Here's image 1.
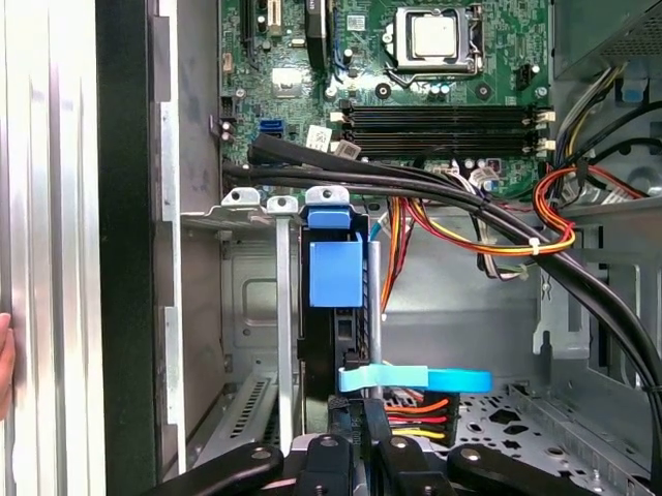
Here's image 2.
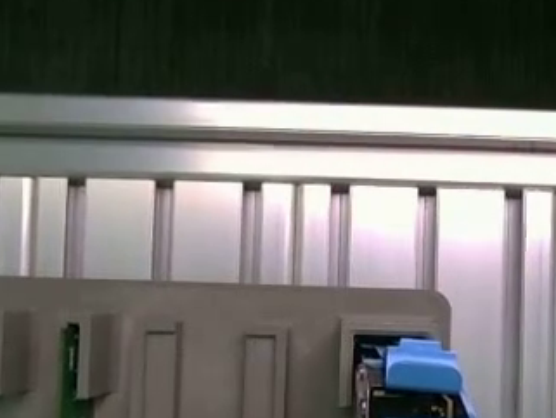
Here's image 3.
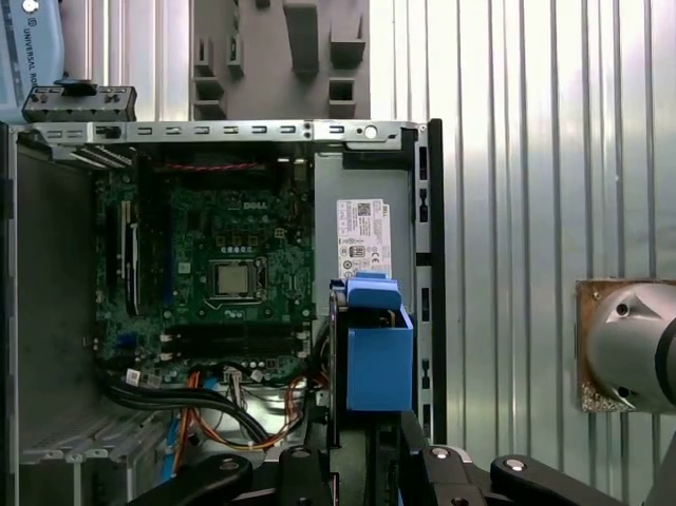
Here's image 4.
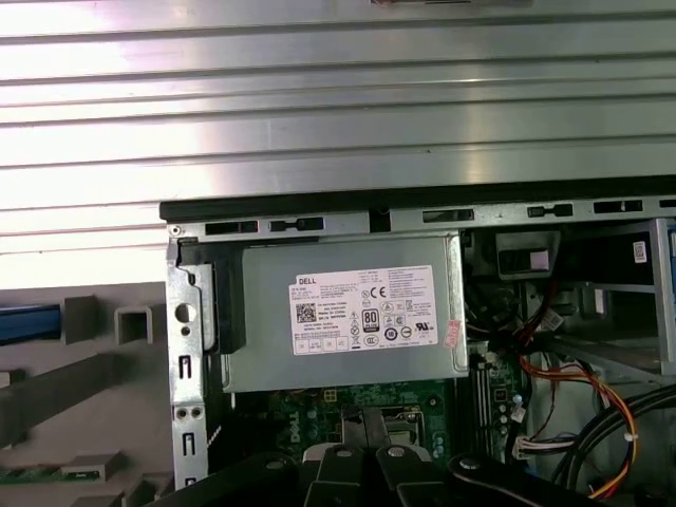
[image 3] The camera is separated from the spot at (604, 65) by 20.0 inches.
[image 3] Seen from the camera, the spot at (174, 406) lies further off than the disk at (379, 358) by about 10.9 inches.
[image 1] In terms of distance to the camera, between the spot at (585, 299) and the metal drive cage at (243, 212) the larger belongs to the spot at (585, 299).
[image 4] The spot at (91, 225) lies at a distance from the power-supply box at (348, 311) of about 11.2 inches.
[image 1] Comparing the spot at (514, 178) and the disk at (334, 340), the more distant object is the spot at (514, 178).
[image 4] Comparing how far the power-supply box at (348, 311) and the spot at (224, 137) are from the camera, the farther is the spot at (224, 137).
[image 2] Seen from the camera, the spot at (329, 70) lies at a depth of 45.5 inches.
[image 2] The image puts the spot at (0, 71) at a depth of 48.1 inches.
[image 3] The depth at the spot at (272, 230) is 18.6 inches.
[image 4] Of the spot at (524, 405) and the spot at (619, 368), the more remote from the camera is the spot at (524, 405).
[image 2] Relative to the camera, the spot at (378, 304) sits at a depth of 11.7 inches.
